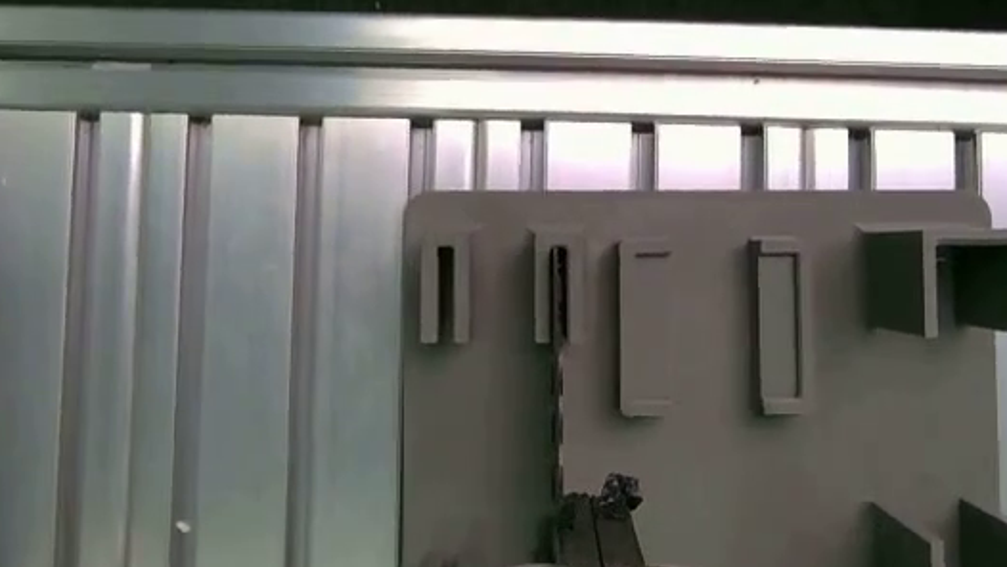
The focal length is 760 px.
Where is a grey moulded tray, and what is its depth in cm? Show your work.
Pixel: (774, 357)
Endpoints: (402, 422), (996, 422)
Size in pixels = 996 - 402 = 594 px
Physical size: about 20.9 cm
Distance = focal length * physical size / size in pixels = 760 * 20.9 / 594 = 26.7 cm
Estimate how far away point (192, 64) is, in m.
0.275
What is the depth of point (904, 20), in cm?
111.1
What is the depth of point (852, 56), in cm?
27.5
